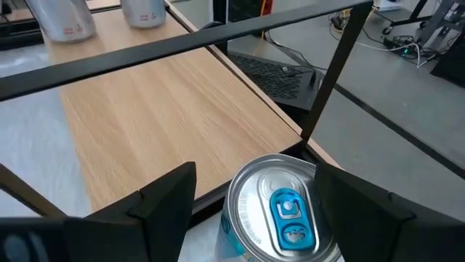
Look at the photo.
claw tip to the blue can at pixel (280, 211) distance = 1.9cm
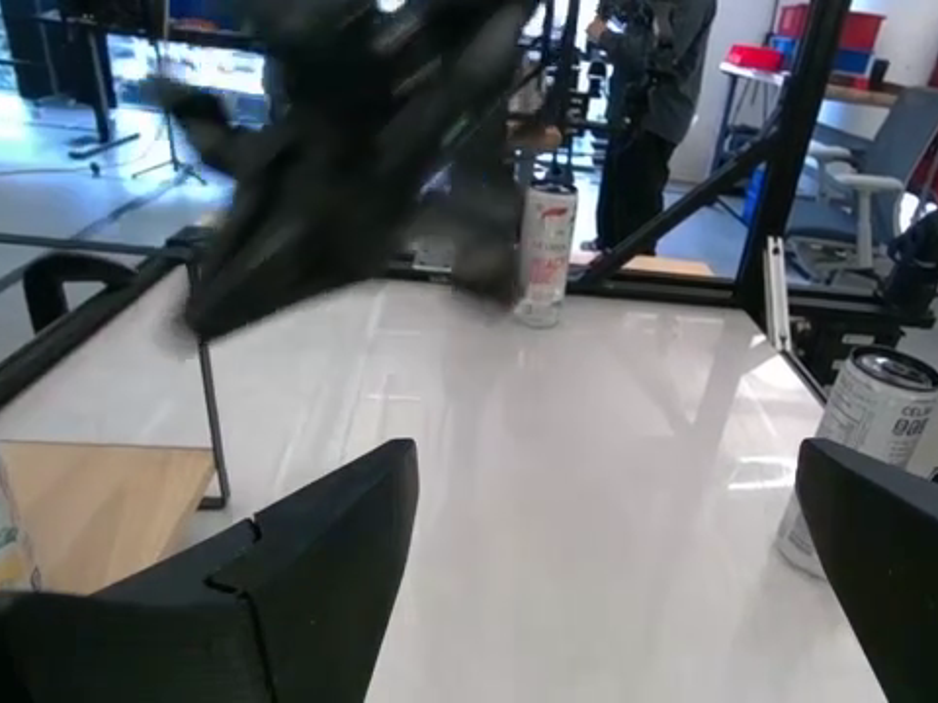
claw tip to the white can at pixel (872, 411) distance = 31.8cm
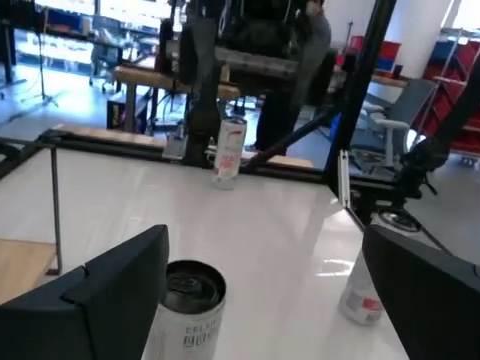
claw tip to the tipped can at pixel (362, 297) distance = 39.2cm
